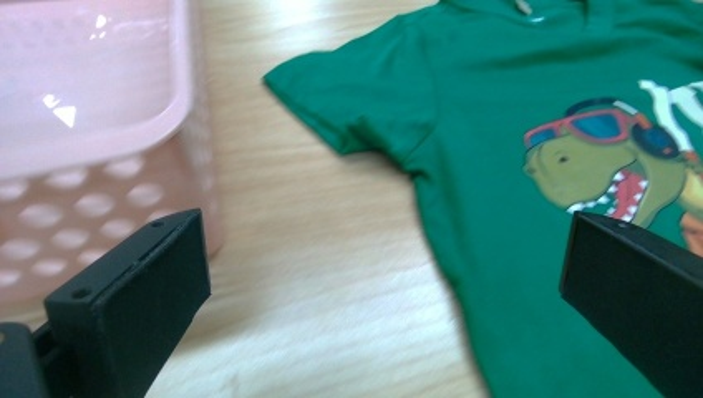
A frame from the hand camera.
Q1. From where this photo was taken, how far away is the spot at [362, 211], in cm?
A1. approx. 18.2 centimeters

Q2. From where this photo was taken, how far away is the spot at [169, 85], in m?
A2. approx. 0.232 meters

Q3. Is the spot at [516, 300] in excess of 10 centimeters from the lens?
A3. yep

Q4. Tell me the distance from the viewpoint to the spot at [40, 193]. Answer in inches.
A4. approx. 4.1 inches

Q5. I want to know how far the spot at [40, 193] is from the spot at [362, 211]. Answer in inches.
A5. approx. 4.9 inches

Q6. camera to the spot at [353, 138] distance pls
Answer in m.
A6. approx. 0.208 meters

